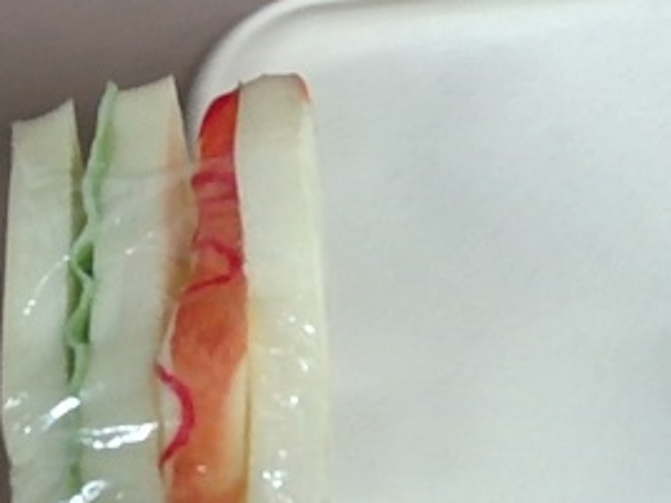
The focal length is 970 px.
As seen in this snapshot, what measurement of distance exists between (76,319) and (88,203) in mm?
17

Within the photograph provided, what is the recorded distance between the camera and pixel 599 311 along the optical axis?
255 mm

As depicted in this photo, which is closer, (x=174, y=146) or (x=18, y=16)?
(x=174, y=146)

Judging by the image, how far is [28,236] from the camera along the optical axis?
13.0 centimetres

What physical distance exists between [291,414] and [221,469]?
12 millimetres

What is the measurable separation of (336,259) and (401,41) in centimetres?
5.7

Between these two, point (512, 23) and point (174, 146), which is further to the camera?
point (512, 23)

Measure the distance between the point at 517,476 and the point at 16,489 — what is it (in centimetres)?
17.5

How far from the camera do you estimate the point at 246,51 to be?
0.770 feet

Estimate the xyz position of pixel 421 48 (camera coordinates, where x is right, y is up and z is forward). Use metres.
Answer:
(0.021, 0.050, 0.237)

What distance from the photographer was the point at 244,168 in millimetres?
134

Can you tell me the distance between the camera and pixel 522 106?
0.791 feet

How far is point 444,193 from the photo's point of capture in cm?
24.5

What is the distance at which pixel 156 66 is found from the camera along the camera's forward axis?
9.36 inches

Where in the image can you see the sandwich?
[163, 406]

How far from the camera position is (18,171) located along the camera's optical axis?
135 millimetres

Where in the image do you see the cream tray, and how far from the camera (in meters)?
[622, 231], 0.250 meters

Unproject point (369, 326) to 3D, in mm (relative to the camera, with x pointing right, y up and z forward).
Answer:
(9, -19, 253)

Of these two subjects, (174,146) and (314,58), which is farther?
(314,58)
